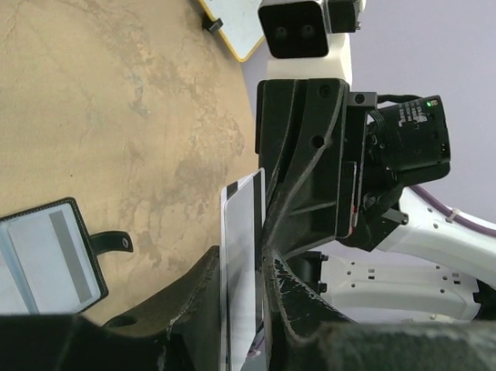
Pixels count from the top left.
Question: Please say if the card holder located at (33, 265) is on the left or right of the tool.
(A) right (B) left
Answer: B

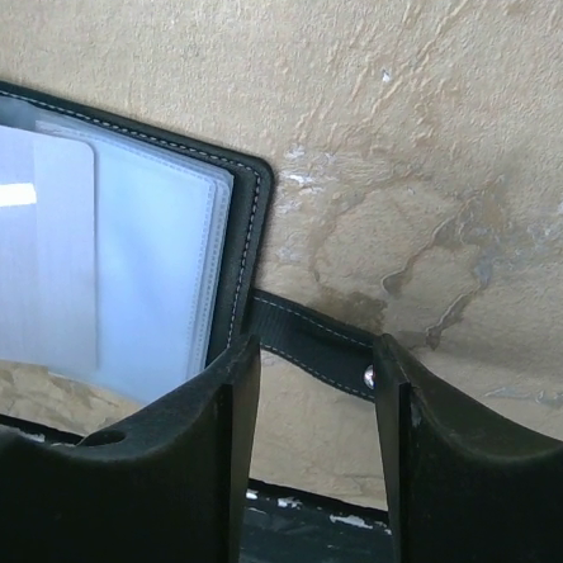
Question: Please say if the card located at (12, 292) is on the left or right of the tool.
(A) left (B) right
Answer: A

